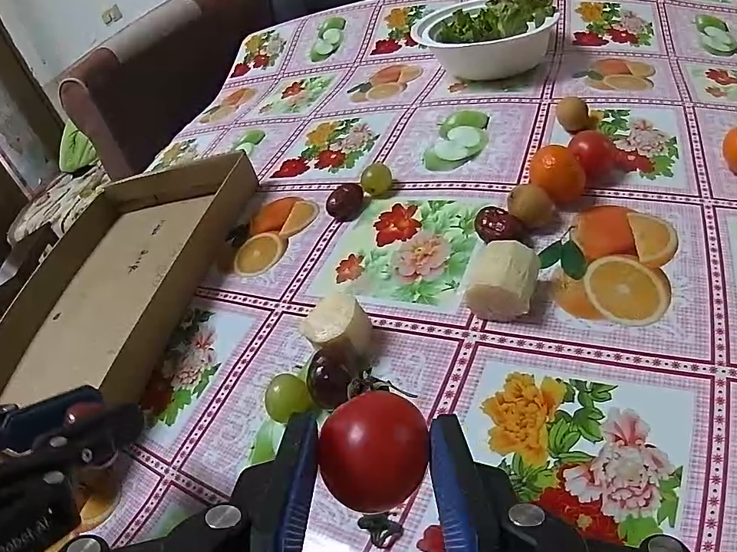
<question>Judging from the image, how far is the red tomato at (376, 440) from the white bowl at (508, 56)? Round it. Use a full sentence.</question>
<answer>A straight line from the red tomato at (376, 440) to the white bowl at (508, 56) would be 38 centimeters long.</answer>
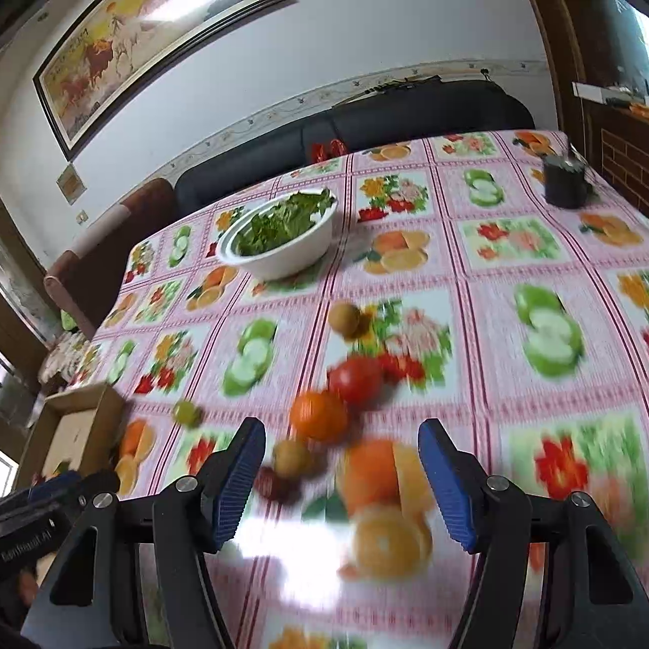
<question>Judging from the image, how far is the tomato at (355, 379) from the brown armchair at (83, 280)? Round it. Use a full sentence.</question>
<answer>A straight line from the tomato at (355, 379) to the brown armchair at (83, 280) would be 148 centimeters long.</answer>
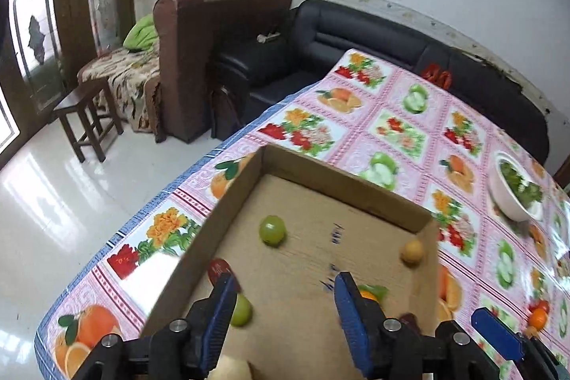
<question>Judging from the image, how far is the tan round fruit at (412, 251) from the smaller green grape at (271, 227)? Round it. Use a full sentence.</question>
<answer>A straight line from the tan round fruit at (412, 251) to the smaller green grape at (271, 227) would be 14 centimeters long.</answer>
